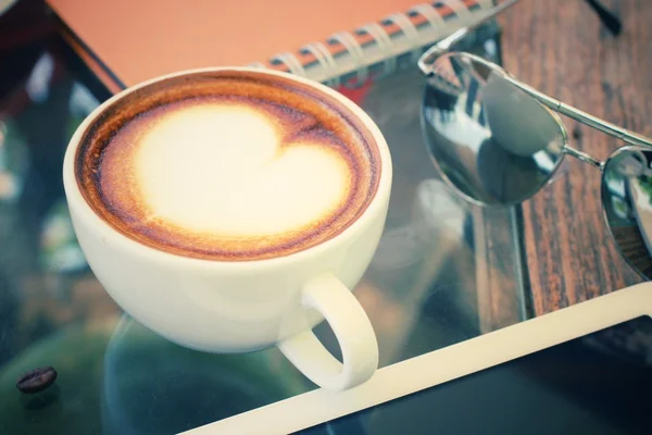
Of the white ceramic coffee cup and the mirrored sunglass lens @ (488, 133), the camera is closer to the white ceramic coffee cup.
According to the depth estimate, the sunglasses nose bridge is 37.4 cm from the camera.
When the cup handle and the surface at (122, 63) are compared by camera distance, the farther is the surface at (122, 63).
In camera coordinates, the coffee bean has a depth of 31.4 cm.
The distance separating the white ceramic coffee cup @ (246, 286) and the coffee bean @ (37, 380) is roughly 8.1 cm.
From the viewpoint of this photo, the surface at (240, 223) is 30.1 cm away.
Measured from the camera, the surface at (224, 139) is 33.1 cm away.
